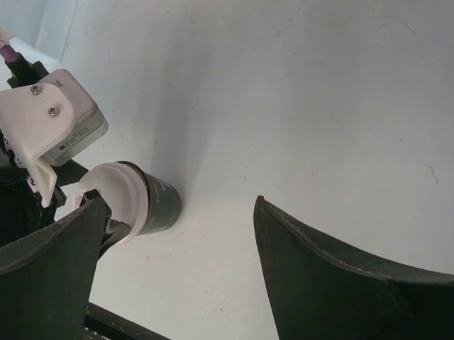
To grasp the white lid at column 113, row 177, the jaws have to slide left.
From the viewpoint of this photo, the white lid is 32.8 centimetres away.
